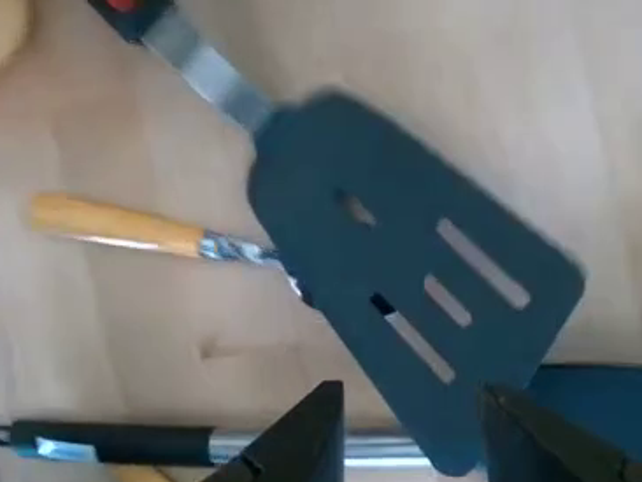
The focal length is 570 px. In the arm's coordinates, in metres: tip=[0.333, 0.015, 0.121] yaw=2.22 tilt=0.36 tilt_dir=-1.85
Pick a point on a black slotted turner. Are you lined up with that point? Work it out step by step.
Black slotted turner: at (413, 298)
Going straight down, the gripper lands at: (454, 345)
Offset right in the picture ≈ -0.015 m
Offset up in the picture ≈ 0.016 m
Picture right, in the arm's axes = (cos(yaw), sin(yaw)) = (cos(2.22), sin(2.22)) = (-0.605, 0.797)
Picture up, in the arm's axes = (-sin(yaw), cos(yaw)) = (-0.797, -0.605)
Move = offset right × picture right + offset up × picture up = -0.015 × (-0.605, 0.797) + 0.016 × (-0.797, -0.605) = (-0.004, -0.022) m
New position = tip + move = (0.333, 0.015) + (-0.004, -0.022) = (0.329, -0.007) m
Distance to move = √((-0.004)² + (-0.022)²) = 0.022 m
Lined up (within 0.02 m)? 0.022 ≥ 0.02, so no
